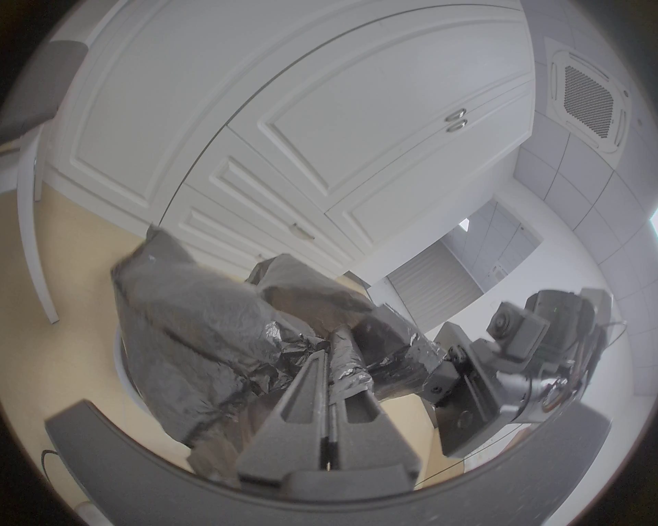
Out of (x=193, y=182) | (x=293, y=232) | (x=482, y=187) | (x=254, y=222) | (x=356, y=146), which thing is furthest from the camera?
(x=482, y=187)

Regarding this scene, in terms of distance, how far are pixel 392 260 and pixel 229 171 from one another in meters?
2.091

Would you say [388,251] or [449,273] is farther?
[449,273]

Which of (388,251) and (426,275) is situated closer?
(388,251)

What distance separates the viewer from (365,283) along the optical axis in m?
2.394

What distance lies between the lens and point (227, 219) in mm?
486

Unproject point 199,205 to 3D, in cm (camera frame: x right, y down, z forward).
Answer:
(-35.9, -16.2, 41.7)

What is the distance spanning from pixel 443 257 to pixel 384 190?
5.834 meters

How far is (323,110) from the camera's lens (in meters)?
0.346

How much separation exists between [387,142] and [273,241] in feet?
1.638

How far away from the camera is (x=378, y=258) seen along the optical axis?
1.978m

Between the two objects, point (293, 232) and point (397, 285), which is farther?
point (397, 285)

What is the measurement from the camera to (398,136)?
1.479ft

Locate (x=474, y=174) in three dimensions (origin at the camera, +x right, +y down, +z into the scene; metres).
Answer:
(0.728, -0.445, 0.665)

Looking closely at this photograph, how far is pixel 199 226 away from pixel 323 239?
17.39 inches

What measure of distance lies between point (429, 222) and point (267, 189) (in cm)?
181.6

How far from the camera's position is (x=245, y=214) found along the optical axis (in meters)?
0.497

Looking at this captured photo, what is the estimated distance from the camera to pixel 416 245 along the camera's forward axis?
2.057 m

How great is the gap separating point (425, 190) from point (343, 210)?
0.383 m

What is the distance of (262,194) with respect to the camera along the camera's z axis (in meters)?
0.469

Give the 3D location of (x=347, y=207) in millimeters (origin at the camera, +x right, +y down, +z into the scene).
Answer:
(69, -201, 617)

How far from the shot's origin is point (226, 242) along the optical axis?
1.797 feet

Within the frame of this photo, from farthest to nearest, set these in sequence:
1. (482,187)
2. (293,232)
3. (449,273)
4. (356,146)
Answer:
(449,273)
(482,187)
(293,232)
(356,146)
